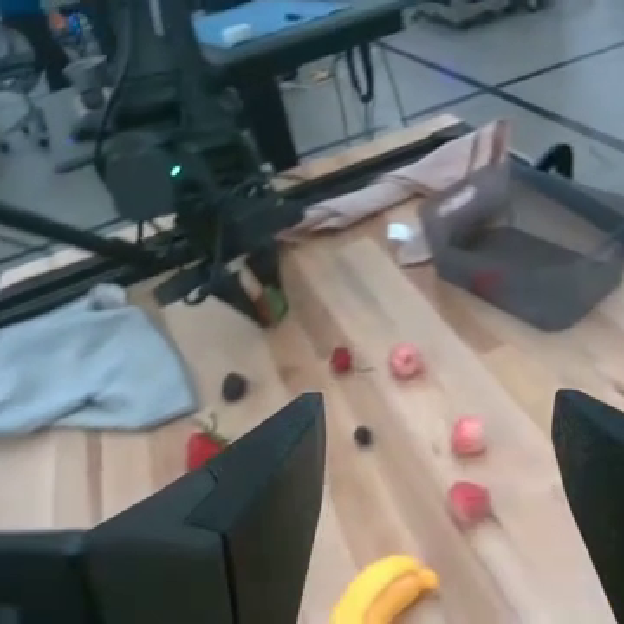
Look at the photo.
In the camera image, which side of the red strawberry at (472,508), right or left, is the one farther from the gripper?
a: right
b: left
Answer:
a
If only the gripper can be moved, which way, right or left, should it go in the camera image to line up with the red strawberry at (472,508)?
a: right
b: left
Answer:
a
